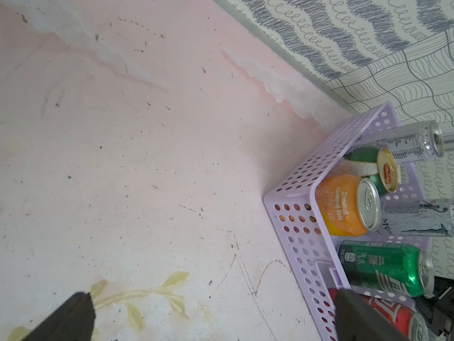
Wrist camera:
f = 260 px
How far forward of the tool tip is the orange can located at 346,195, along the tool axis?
7.5in
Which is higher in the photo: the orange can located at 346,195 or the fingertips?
the orange can located at 346,195
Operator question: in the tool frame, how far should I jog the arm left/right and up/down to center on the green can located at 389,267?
8.8in to the right / 6.7in down
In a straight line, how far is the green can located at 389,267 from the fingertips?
12.9in
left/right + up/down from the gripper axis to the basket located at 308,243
4.7in to the right / 5.6in down
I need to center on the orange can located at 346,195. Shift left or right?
right
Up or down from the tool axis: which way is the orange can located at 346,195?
down
